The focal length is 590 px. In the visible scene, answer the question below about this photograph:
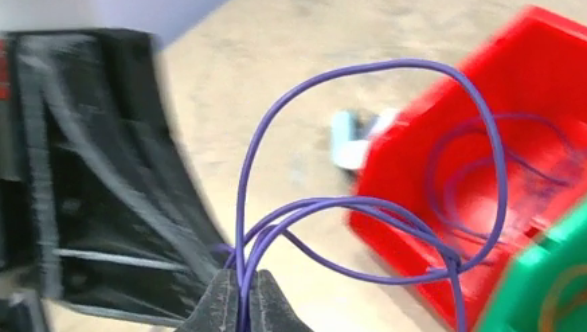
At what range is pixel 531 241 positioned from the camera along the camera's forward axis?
11.78 inches

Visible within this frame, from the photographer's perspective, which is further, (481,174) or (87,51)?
(481,174)

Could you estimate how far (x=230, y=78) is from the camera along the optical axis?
60.8 centimetres

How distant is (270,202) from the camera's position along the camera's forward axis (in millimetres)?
488

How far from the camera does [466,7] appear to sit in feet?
1.751

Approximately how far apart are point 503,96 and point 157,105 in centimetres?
27.0

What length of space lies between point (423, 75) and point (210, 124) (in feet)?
0.679

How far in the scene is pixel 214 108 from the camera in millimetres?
591

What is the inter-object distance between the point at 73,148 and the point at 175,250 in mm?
51

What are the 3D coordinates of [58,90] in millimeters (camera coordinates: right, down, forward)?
(-78, -25, 191)

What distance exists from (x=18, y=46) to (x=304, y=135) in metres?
0.343

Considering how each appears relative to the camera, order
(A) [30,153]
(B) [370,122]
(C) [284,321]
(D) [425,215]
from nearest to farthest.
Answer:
(C) [284,321], (A) [30,153], (D) [425,215], (B) [370,122]

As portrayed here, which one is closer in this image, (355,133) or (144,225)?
(144,225)

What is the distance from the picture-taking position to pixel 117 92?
21.3 cm

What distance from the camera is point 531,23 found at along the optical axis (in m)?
0.388

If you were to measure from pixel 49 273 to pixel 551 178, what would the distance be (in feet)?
1.071

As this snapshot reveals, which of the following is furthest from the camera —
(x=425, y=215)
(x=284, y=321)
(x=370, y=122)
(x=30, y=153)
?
(x=370, y=122)

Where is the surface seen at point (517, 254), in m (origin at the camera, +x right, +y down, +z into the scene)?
(0.111, 0.045, 0.296)

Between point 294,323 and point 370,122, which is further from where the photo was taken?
point 370,122

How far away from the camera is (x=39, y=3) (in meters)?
0.209

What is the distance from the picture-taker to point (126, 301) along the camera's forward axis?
0.214 m

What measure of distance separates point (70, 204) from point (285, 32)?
439 mm

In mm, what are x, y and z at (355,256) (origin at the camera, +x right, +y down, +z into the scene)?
(44, 66, 426)
